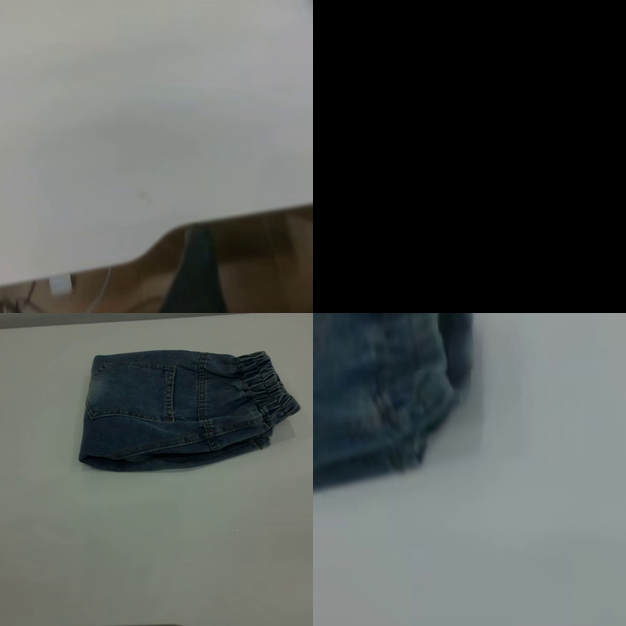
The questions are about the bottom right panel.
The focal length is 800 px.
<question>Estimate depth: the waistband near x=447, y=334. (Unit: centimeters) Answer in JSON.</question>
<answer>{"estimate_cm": 53.1}</answer>
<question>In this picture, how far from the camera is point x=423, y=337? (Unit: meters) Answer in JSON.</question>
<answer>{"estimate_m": 0.516}</answer>
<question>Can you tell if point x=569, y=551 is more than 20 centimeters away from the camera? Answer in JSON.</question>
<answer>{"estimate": true}</answer>
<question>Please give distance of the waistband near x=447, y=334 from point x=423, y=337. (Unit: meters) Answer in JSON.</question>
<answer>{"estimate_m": 0.021}</answer>
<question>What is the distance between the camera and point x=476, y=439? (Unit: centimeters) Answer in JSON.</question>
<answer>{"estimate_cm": 51.6}</answer>
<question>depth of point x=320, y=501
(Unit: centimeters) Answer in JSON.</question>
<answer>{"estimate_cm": 50.2}</answer>
